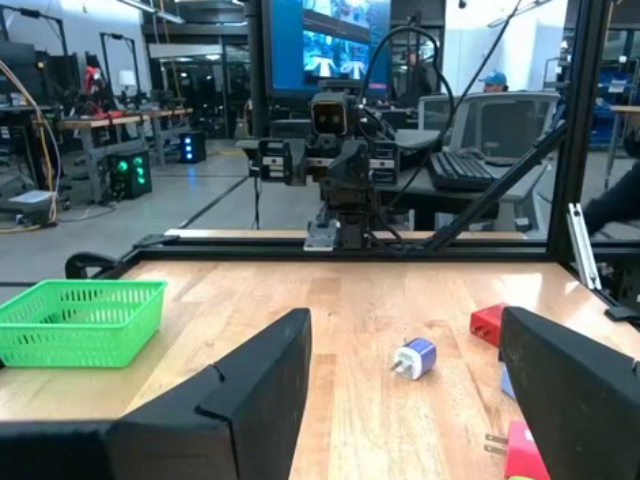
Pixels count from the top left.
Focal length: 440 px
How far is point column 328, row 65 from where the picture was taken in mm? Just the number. 1260
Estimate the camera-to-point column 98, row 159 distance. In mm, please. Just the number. 4512
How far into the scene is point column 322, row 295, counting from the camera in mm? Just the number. 638
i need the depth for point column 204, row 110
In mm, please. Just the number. 5494
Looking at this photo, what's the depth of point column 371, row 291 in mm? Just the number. 642
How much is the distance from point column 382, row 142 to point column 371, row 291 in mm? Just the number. 220
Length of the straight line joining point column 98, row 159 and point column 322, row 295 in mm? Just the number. 4513
